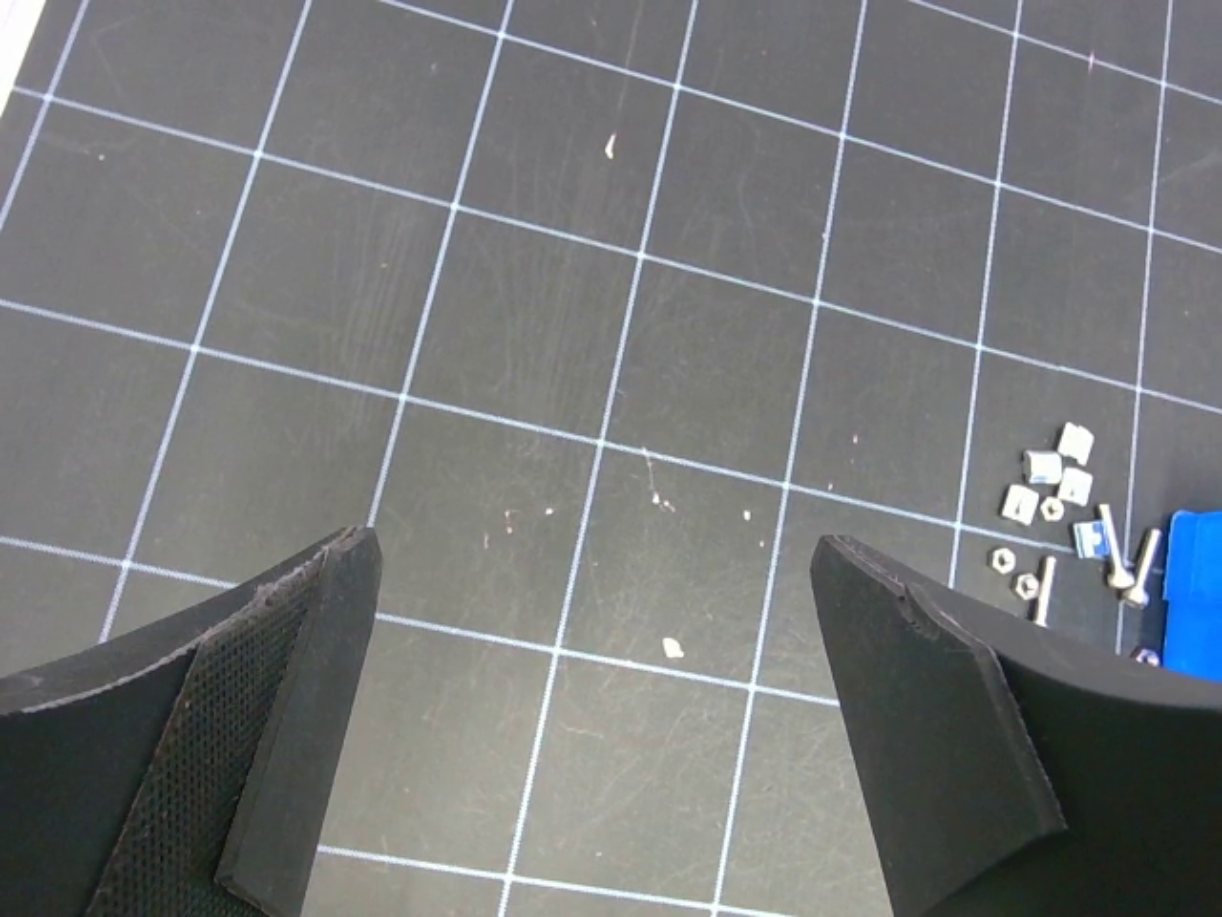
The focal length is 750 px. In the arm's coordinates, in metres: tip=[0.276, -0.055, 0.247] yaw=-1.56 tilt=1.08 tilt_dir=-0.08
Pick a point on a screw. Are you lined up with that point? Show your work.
Screw: at (1135, 593)
Spot straight below the gripper: (525, 587)
Gap right in the picture ~ 0.345 m
Gap up in the picture ~ -0.003 m
Picture right, in the arm's axes = (cos(yaw), sin(yaw)) = (cos(-1.56), sin(-1.56)) = (0.011, -1.000)
Picture up, in the arm's axes = (-sin(yaw), cos(yaw)) = (1.000, 0.011)
Move = gap right * picture right + gap up * picture up = 0.345 * (0.011, -1.000) + (-0.003) * (1.000, 0.011) = (0.001, -0.345) m
Goal = tip + move = (0.276, -0.055) + (0.001, -0.345) = (0.277, -0.400) m
Length of the move = sqrt(0.001**2 + (-0.345)**2) = 0.345 m
Lined up (within 0.02 m)? 0.345 >= 0.02, so no
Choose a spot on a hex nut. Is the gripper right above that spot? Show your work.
Hex nut: at (1003, 562)
Spot straight below the gripper: (525, 587)
Gap right in the picture ~ 0.267 m
Gap up in the picture ~ 0.014 m
Picture right, in the arm's axes = (cos(yaw), sin(yaw)) = (cos(-1.56), sin(-1.56)) = (0.011, -1.000)
Picture up, in the arm's axes = (-sin(yaw), cos(yaw)) = (1.000, 0.011)
Move = gap right * picture right + gap up * picture up = 0.267 * (0.011, -1.000) + 0.014 * (1.000, 0.011) = (0.017, -0.267) m
Goal = tip + move = (0.276, -0.055) + (0.017, -0.267) = (0.293, -0.322) m
Length of the move = sqrt(0.017**2 + (-0.267)**2) = 0.268 m
Lined up (within 0.02 m)? 0.268 >= 0.02, so no
